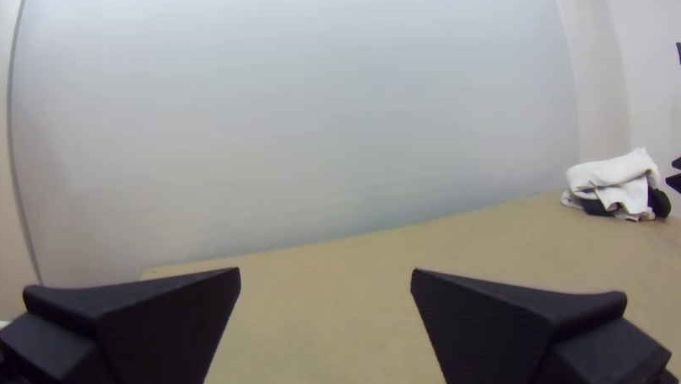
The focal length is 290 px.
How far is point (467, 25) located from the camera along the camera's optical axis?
2.111 feet

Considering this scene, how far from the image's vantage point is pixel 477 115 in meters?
0.697

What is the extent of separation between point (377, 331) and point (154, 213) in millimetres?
490

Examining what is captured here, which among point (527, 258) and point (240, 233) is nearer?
point (527, 258)

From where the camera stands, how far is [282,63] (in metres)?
0.536

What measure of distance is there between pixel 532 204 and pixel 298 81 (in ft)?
1.972

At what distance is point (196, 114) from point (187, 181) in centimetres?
13.3

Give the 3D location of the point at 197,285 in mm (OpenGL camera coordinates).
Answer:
(-41, -27, -73)

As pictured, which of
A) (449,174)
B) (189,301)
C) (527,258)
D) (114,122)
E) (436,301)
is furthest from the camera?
(449,174)

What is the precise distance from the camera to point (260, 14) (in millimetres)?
504

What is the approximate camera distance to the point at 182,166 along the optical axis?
50.9cm

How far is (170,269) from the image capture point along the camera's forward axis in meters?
0.480

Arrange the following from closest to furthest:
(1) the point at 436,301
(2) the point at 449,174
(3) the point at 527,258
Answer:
(1) the point at 436,301, (3) the point at 527,258, (2) the point at 449,174

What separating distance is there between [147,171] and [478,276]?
1.994ft

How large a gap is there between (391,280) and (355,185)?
0.293 metres

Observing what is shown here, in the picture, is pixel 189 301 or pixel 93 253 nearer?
pixel 189 301

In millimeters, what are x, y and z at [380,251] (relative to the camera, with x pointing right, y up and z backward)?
(64, -94, -453)

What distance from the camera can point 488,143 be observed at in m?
0.722

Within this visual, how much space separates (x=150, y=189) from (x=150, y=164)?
5.1cm

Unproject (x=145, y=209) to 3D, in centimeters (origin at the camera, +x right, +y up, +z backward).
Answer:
(-39.8, -3.2, -49.6)

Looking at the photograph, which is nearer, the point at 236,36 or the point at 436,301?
the point at 436,301

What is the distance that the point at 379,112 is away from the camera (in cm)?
61.5

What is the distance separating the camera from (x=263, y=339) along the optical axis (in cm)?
26.5
